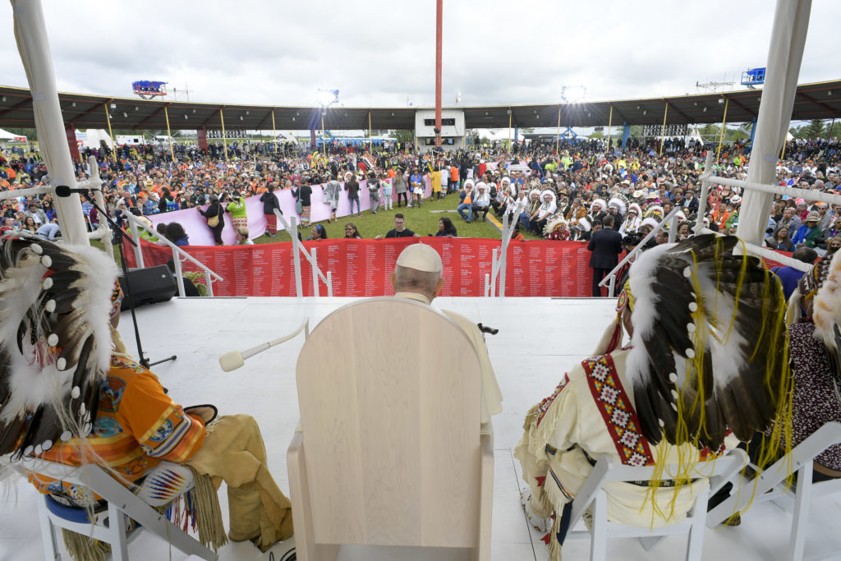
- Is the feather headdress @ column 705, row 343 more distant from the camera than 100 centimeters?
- Yes
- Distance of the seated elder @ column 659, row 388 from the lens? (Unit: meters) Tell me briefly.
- The camera is separated from the seated elder @ column 659, row 388 by 1.943 meters.
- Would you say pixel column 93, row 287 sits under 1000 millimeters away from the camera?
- No
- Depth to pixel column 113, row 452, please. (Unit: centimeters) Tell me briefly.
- The distance from the camera to pixel column 113, row 452 is 217.9 centimeters.
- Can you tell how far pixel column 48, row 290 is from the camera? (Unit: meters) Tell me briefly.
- Seen from the camera, pixel column 48, row 290 lies at a depth of 1.942 meters.
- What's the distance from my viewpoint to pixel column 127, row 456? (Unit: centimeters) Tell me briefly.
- The depth of pixel column 127, row 456 is 222.0 centimeters.
